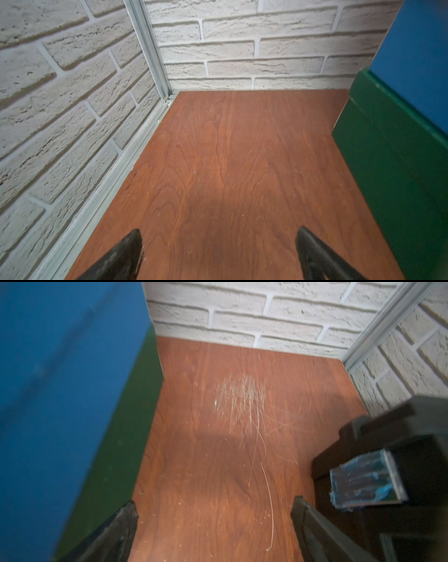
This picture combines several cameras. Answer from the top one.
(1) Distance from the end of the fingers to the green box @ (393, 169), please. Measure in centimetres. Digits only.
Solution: 22.3
